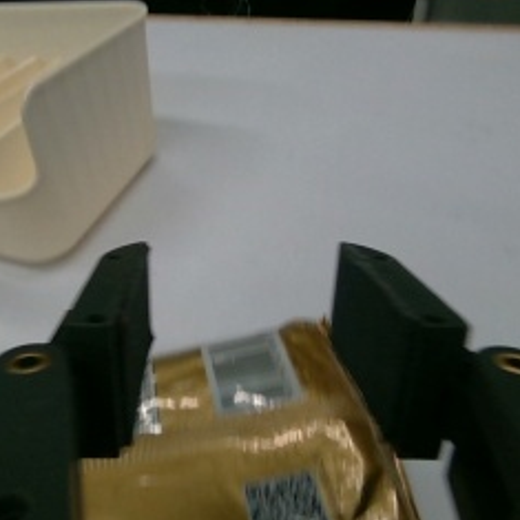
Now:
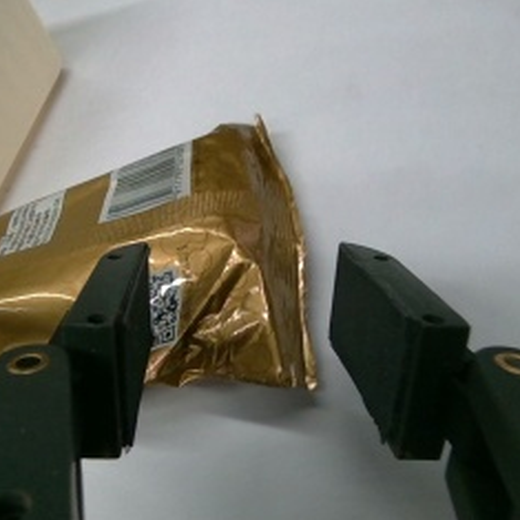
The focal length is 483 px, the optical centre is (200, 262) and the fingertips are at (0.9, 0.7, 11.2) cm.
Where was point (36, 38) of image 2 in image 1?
[146, 123]
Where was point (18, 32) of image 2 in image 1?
[137, 114]
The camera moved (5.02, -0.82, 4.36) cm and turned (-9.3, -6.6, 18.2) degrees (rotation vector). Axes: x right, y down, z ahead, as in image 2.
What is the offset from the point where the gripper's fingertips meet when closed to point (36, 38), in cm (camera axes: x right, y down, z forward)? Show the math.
Match in image 1: (146, 123)
Lens distortion: small
Corrected for the turn = (146, 123) rotated by (9.3, 6.6, -18.2) degrees = (144, 53)
Parallax in x = 144 - 36 = 108 px
Pixels from centre = 144 - 200 = -56 px
Depth = (focal length × move right - pixels from centre × move ahead) / parallax = (483 × 5.02 - (-56) × 4.36) / 108 = (2424.66 - (-244.16)) / 108 = 2668.82 / 108 = 24.7 cm
Right of the camera = (x - centre x) × depth / focal length = (36 - 200) × 24.7 / 483 = -8.4 cm
Down from the camera = (y - centre y) × depth / focal length = (38 - 262) × 24.7 / 483 = -11.5 cm
Offset = (right, down, depth) - fingertips = (-8.4, -11.5, 24.7) - (0.9, 0.7, 11.2) = (-9.3, -12.2, 13.5) cm
Would the fingertips close on that exact spot? no
